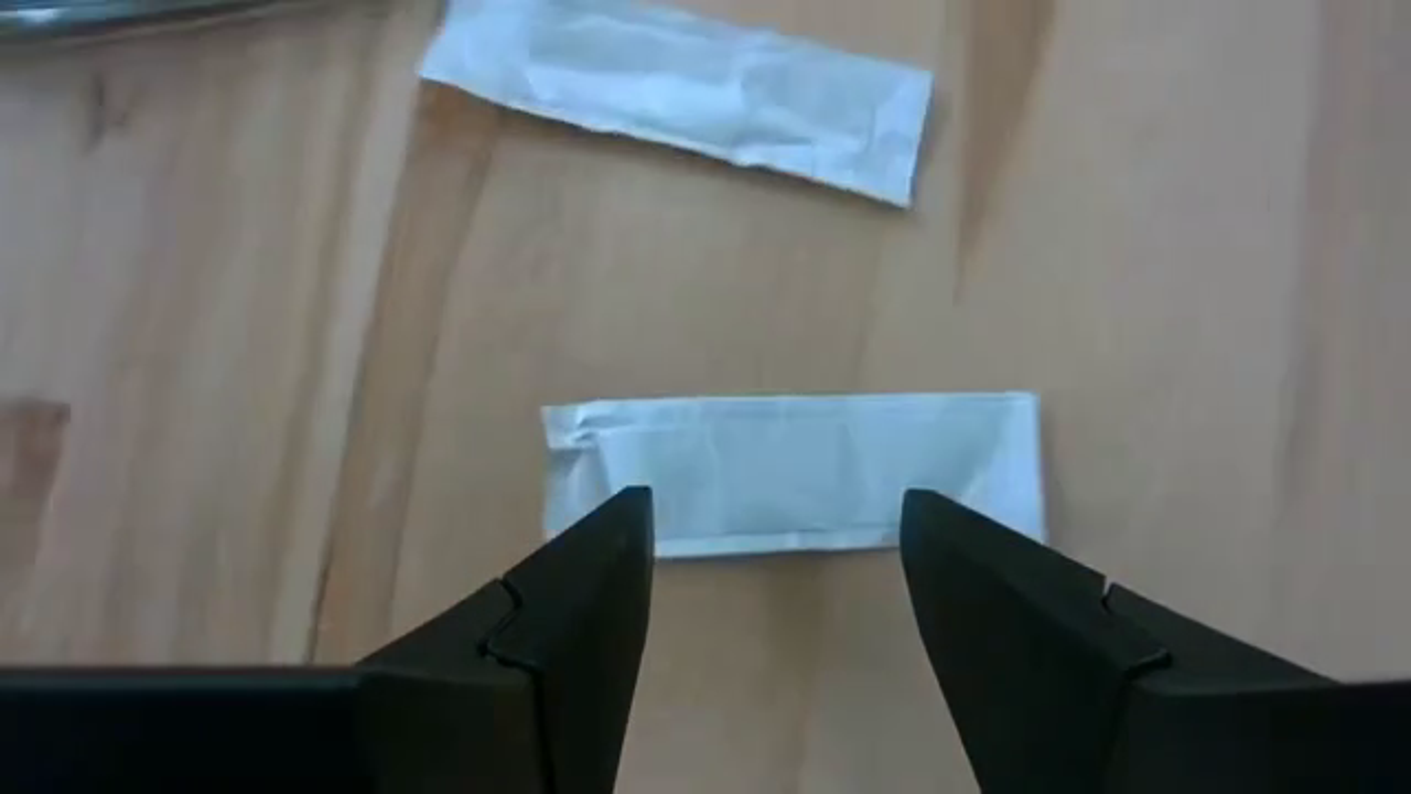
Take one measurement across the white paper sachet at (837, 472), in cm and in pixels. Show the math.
Physical size ≈ 9.1 cm
Edge pixels: (548, 482), (1039, 466)
Apparent size = √((1039 - 548)² + (482 - 466)²) = 491 px
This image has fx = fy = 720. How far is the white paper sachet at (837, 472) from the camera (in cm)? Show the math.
Distance = focal length × physical size / apparent size = 720 × 9.1 / 491 = 13.3 cm
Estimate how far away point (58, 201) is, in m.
0.117
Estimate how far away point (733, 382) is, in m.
0.129
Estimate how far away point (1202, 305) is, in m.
0.142
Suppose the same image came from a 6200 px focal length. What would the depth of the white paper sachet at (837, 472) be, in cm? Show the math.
Distance = focal length × physical size / apparent size = 6200 × 9.1 / 491 = 114.9 cm
